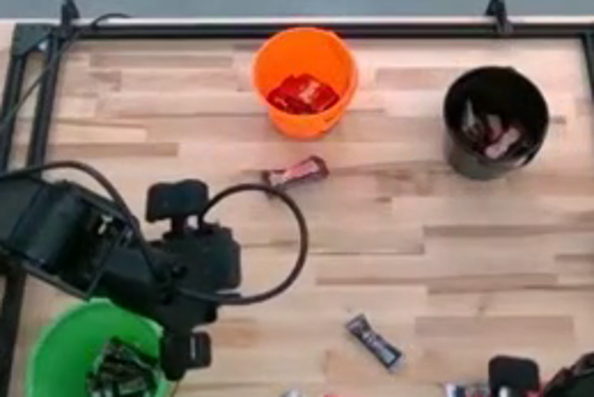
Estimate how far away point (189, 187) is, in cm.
73.2
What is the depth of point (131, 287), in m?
0.580
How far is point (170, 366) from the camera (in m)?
0.685
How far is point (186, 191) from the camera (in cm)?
73.0
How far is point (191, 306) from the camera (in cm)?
59.7
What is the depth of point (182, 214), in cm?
72.4
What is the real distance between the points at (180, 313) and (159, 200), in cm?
18.3
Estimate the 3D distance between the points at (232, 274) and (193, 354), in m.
0.087
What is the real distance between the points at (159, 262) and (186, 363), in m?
0.144
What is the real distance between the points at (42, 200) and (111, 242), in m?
0.064
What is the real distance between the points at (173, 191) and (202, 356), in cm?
16.5
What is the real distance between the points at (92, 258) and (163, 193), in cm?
16.3
